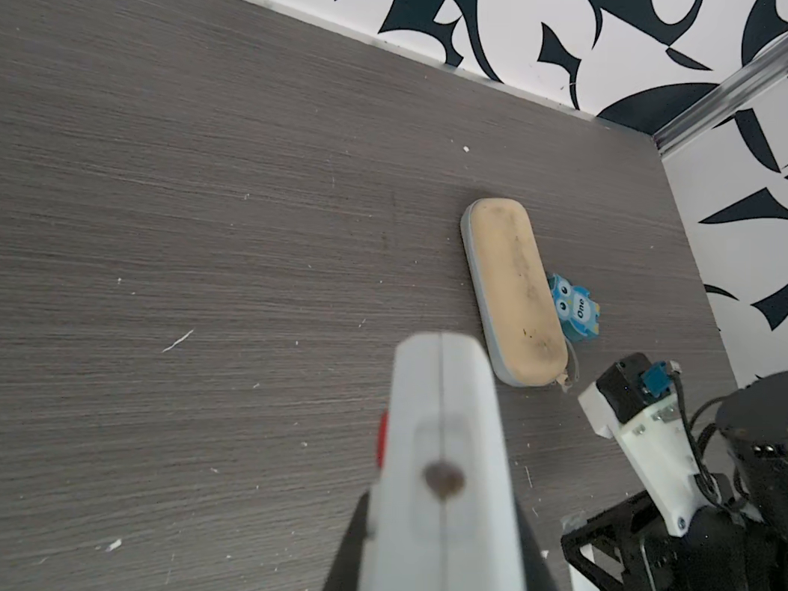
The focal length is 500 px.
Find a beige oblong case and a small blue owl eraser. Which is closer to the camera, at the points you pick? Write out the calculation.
Beige oblong case: pixel (522, 333), depth ≈ 46.1 cm
Small blue owl eraser: pixel (577, 307), depth ≈ 54.9 cm
Comparison: 46.1 < 54.9
Closer to the camera: beige oblong case
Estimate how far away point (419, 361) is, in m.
0.086
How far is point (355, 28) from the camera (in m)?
0.601
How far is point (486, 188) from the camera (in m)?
0.581
